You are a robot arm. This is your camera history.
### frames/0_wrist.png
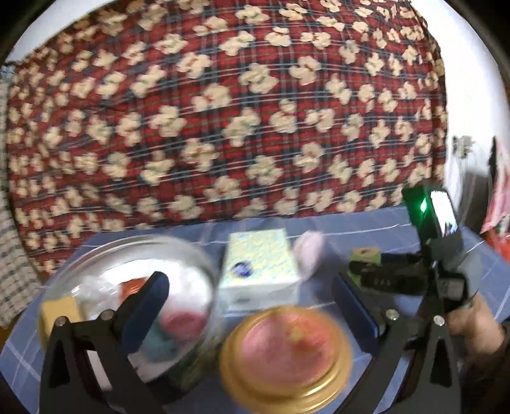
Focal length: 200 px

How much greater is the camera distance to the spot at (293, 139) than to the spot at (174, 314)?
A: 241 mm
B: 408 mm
A

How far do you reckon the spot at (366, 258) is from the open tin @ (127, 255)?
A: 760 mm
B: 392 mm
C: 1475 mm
B

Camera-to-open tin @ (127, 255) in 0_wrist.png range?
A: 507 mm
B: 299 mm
B

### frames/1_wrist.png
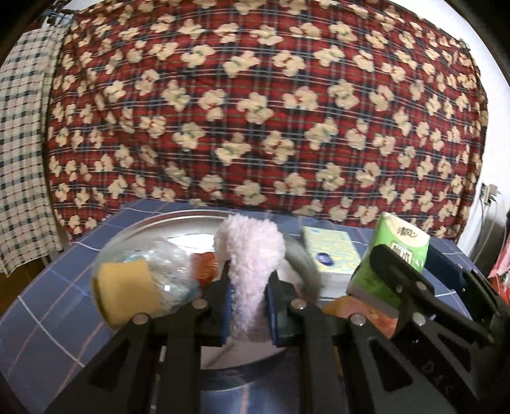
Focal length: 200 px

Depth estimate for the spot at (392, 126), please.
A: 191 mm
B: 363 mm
B

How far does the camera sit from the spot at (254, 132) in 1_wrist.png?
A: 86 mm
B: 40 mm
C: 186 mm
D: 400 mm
D

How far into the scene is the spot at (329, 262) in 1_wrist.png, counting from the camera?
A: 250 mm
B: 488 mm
A

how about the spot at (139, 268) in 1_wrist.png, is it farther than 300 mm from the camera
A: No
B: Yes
A

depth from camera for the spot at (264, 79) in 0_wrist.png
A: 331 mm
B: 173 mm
A

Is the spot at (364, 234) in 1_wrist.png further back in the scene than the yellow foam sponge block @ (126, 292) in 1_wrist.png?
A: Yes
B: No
A

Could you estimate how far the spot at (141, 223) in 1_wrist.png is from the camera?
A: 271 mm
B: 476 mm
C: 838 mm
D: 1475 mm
A

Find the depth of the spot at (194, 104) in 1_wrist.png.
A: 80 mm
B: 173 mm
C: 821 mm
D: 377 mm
D

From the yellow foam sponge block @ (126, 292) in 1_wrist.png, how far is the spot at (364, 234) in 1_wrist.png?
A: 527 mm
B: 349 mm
A

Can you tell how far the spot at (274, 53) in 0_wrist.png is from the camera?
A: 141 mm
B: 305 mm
B

